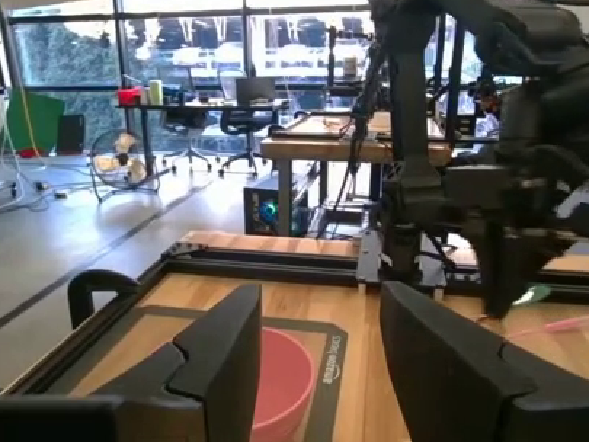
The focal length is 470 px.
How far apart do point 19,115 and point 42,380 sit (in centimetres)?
507.0

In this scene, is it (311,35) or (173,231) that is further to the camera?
(311,35)

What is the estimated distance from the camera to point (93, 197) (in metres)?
4.592

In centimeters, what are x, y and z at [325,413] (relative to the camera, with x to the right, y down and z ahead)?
(2.9, 18.8, 45.9)

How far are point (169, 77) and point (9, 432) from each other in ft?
17.118

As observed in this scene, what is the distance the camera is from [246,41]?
15.233ft

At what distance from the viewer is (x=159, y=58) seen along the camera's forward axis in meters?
4.831

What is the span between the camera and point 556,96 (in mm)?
361

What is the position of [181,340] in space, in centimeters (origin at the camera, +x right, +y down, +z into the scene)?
(-1.8, 1.9, 7.4)

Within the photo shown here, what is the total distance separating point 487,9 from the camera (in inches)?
16.83

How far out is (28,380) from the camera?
0.483 meters

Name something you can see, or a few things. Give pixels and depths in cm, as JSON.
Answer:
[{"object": "pink bowl", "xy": [285, 380], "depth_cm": 43.4}]

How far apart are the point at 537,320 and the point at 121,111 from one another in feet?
16.571

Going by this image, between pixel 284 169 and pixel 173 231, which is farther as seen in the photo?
pixel 173 231

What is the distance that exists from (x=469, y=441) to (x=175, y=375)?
0.043 meters

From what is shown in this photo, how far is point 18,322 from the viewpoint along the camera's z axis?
2.377 metres

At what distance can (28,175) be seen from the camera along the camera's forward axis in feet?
16.097

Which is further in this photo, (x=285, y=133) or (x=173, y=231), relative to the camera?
(x=173, y=231)
